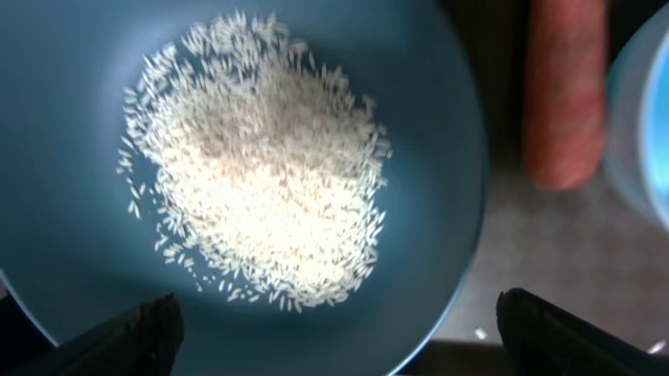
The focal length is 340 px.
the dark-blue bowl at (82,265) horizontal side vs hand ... left
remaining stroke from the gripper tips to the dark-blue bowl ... 63 mm
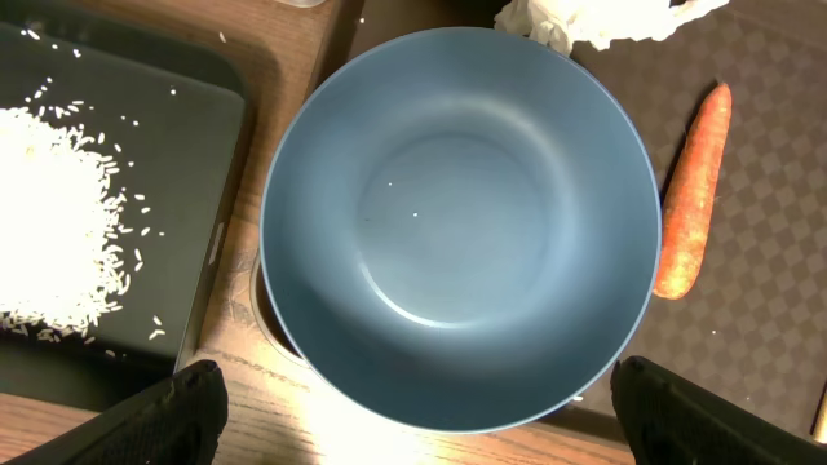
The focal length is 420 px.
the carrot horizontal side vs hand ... right
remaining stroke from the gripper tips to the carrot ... 159 mm
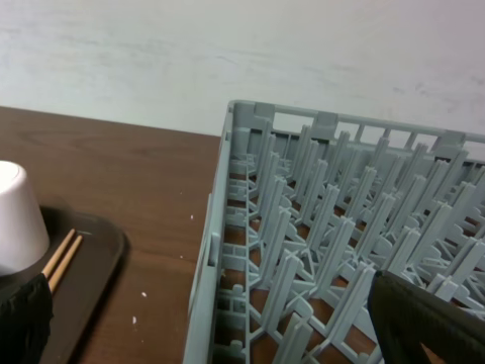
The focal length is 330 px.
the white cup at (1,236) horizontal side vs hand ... left
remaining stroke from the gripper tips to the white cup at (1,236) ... 157 mm
